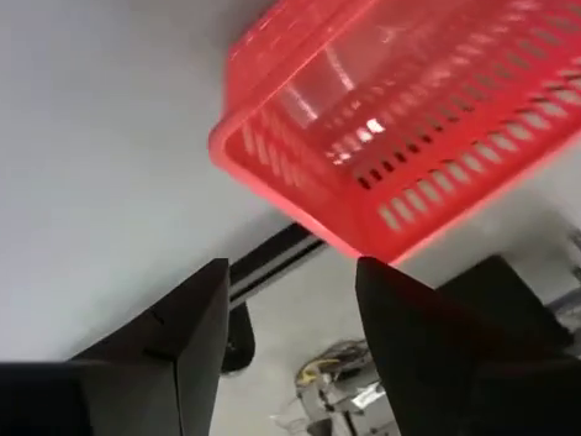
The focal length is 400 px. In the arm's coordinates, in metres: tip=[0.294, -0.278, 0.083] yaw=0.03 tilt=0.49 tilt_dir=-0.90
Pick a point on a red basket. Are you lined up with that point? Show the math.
Red basket: at (406, 94)
Going straight down, the gripper lands at: (262, 192)
Gap right in the image ≈ 0.090 m
Gap up in the image ≈ -0.003 m
Image right, in the arm's axes = (cos(yaw), sin(yaw)) = (cos(0.03), sin(0.03)) = (1.000, 0.030)
Image up, in the arm's axes = (-sin(yaw), cos(yaw)) = (-0.030, 1.000)
Move = gap right · image right + gap up · image up = 0.090 · (1.000, 0.030) + (-0.003) · (-0.030, 1.000) = (0.090, 0.000) m
Goal = tip + move = (0.294, -0.278) + (0.090, 0.000) = (0.384, -0.278) m
Length of the move = √(0.090² + 0.000²) = 0.090 m
Lined up (within 0.02 m)? 0.090 ≥ 0.02, so no
